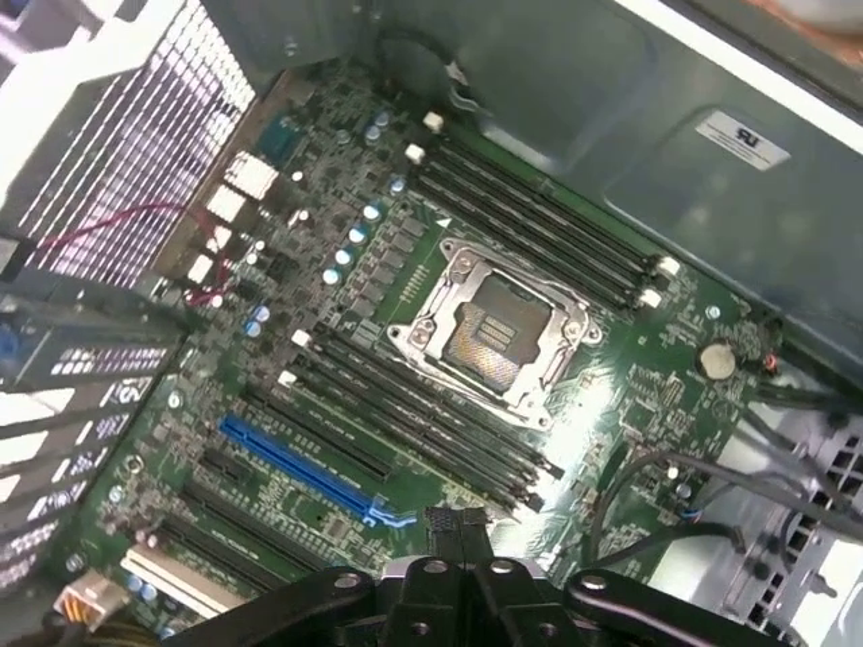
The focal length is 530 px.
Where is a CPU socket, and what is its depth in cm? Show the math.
Location: (495, 333)
Edge pixels: (430, 295), (563, 368)
Apparent span = sqrt((563 - 430)**2 + (368 - 295)**2) = 152 px
Physical span ~ 8.4 cm
Depth = focal length * physical span / apparent span = 530 * 8.4 / 152 = 29.3 cm
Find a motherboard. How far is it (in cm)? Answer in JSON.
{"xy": [436, 330], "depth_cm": 28.8}
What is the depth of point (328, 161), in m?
0.30
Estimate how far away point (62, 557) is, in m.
0.28
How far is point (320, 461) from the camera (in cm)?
29.0
